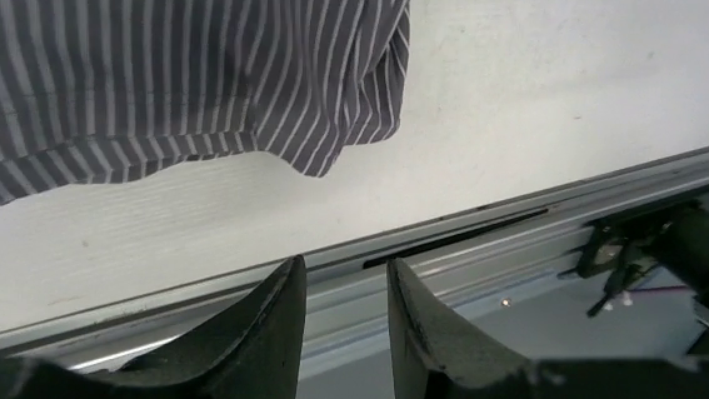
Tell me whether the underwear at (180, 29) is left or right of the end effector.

left

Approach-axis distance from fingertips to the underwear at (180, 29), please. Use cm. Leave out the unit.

7.6

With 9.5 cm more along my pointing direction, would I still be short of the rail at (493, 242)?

yes

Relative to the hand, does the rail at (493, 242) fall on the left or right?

right

